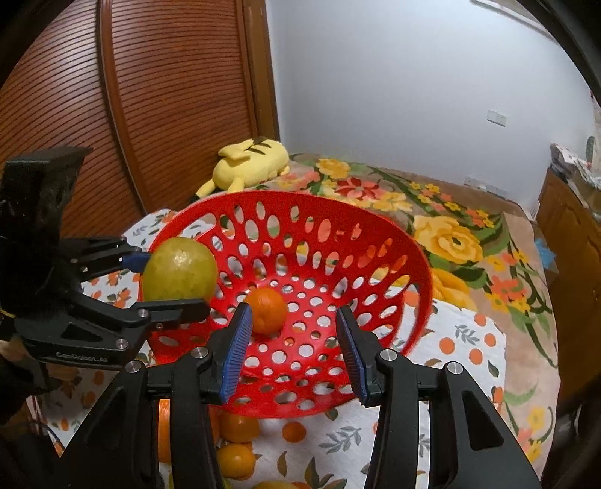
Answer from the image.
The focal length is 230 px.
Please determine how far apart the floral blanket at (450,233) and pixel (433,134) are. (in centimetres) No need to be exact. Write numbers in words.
one hundred twenty centimetres
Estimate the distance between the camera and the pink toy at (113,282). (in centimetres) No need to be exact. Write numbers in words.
not in view
